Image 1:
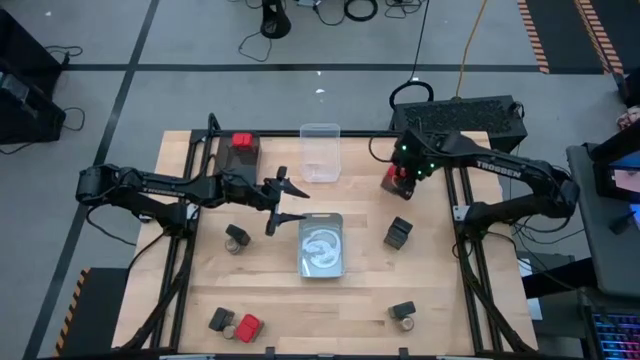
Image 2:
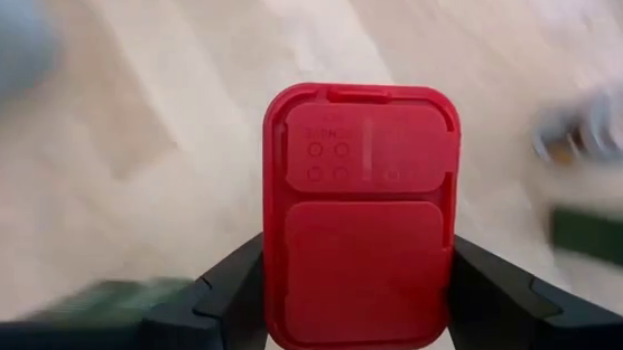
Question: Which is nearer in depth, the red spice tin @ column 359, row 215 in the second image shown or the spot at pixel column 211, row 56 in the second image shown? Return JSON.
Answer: {"answer": "red spice tin @ column 359, row 215 in the second image shown"}

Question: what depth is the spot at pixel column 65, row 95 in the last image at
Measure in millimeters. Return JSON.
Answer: {"answer_mm": 239}

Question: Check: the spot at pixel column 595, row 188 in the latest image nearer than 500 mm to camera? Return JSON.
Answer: {"answer": true}

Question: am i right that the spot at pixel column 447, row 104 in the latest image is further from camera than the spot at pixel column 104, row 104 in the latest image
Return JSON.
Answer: {"answer": false}

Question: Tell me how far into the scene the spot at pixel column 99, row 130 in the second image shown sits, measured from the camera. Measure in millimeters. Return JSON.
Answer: {"answer_mm": 238}

